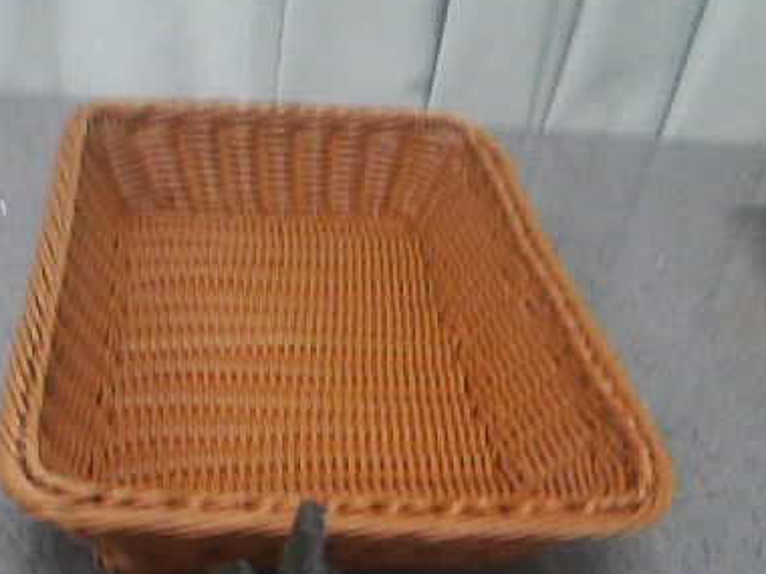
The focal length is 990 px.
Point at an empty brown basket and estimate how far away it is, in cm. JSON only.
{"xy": [325, 337], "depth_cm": 49.7}
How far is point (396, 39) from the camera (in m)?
0.715
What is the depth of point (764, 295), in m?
0.596
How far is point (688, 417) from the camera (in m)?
0.494
